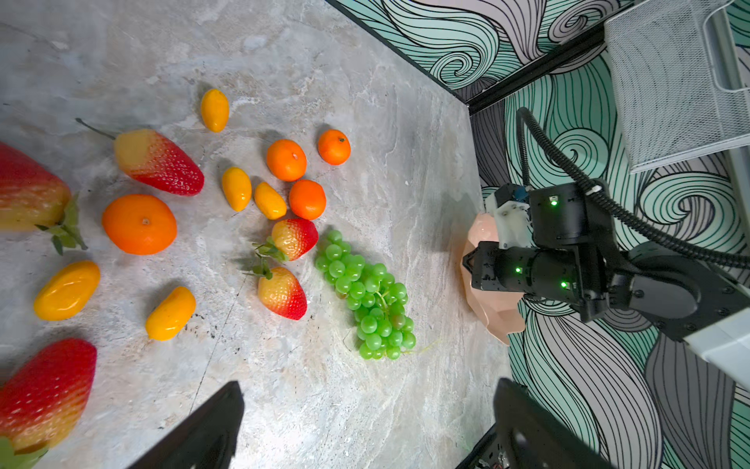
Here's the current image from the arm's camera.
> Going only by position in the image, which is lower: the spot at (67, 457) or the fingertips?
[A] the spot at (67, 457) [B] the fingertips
A
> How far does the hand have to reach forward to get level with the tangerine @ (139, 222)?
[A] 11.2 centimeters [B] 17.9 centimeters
A
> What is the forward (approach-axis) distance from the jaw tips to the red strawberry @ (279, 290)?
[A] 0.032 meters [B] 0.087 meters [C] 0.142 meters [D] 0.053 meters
C
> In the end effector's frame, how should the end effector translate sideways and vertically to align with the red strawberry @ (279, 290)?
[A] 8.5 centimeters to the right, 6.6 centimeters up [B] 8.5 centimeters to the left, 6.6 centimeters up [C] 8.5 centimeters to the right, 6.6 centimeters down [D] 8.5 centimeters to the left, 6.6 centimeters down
D
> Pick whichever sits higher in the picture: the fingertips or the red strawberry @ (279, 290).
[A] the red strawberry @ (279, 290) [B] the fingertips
A
